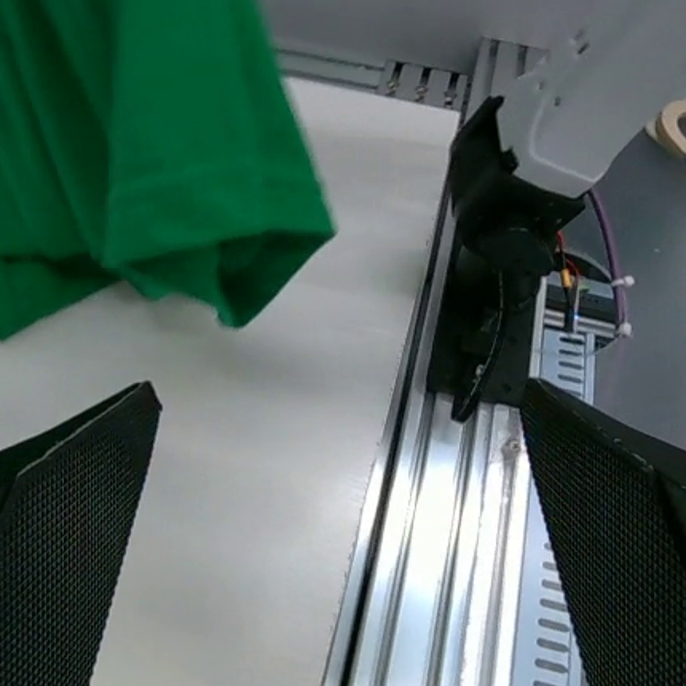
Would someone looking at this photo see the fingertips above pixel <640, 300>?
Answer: No.
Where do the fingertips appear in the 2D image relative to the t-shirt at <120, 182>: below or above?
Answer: Below.
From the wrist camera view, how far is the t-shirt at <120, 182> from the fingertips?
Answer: 9.4 cm.
